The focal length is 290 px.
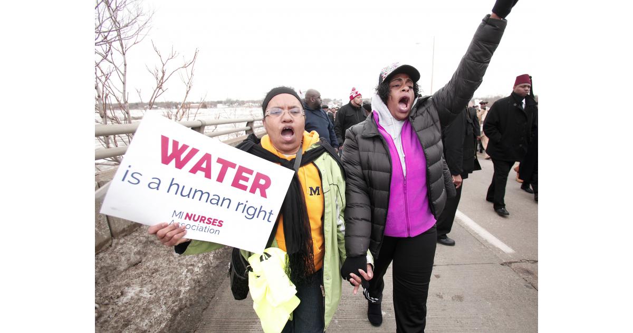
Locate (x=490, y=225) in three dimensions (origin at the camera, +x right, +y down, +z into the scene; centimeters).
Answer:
(274, 93, 452)

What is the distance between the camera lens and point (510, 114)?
468 centimetres

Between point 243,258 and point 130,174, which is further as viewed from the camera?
point 243,258

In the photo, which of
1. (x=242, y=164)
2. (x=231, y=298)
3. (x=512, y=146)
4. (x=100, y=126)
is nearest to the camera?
(x=242, y=164)

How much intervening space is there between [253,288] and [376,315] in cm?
147

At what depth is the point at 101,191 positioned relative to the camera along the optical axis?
7.77 ft

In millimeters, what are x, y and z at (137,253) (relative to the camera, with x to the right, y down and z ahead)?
(-1787, 871, 2869)

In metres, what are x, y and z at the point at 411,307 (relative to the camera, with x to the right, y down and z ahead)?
(0.66, 0.98, 2.00)

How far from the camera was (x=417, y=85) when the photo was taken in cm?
212

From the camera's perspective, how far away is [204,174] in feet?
4.43

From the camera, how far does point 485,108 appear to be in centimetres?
1487

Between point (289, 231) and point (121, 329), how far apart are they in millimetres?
1702

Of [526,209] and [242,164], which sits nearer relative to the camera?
[242,164]

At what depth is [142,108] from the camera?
379 cm

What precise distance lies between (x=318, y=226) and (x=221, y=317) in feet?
5.24

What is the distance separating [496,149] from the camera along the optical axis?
490cm

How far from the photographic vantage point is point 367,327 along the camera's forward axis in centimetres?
247

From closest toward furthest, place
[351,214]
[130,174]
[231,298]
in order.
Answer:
[130,174], [351,214], [231,298]

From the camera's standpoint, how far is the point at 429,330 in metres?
2.39

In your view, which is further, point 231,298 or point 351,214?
point 231,298

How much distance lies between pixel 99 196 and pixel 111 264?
2.31 ft

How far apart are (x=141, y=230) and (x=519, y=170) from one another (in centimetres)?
630

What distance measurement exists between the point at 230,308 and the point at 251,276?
149 cm
